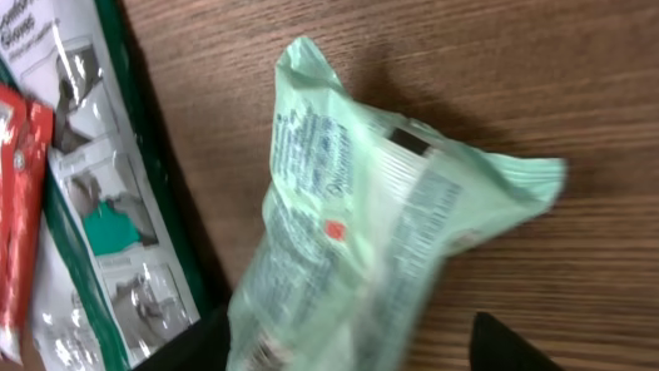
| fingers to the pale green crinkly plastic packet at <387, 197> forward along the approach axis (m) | 0.012 |
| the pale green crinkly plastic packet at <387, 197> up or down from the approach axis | up |
